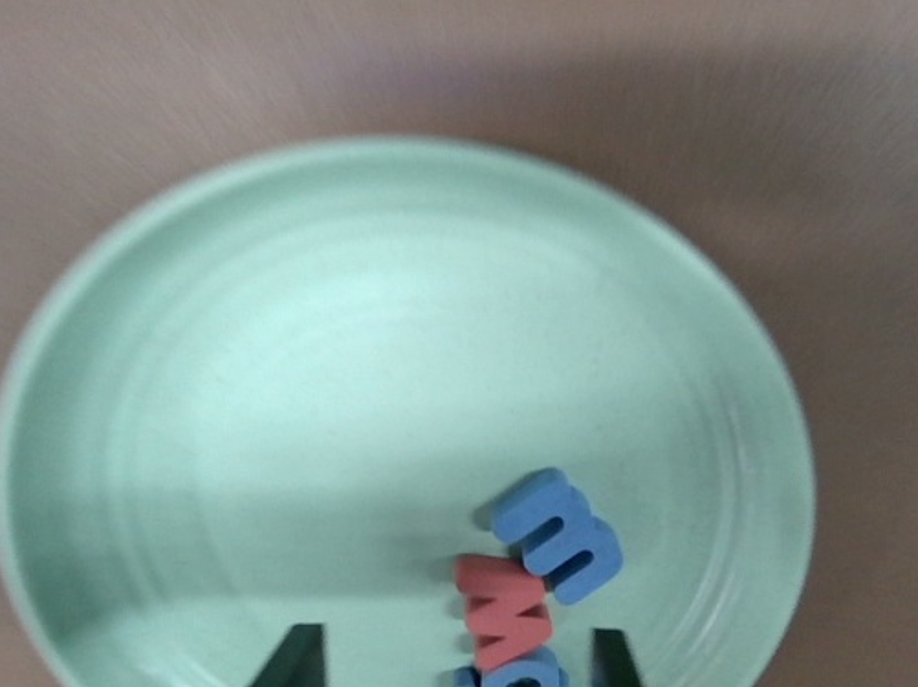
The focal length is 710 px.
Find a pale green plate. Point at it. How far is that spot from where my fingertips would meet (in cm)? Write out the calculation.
Where the fingertips would meet: pixel (457, 683), depth ≈ 16.4 cm
Pale green plate: pixel (270, 398), depth ≈ 18.0 cm
Forward = object depth − fingertip depth = 18.0 − 16.4 = 1.6 cm
Right of the fingertips ≈ -4.9 cm
Down from the fingertips ≈ -6.6 cm
Distance = √(forward² + right² + down²) = √(1.6² + (-4.9)² + (-6.6)²) = 8.4 cm
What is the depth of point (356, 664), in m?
0.214
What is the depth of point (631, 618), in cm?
20.9
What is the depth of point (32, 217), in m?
0.166
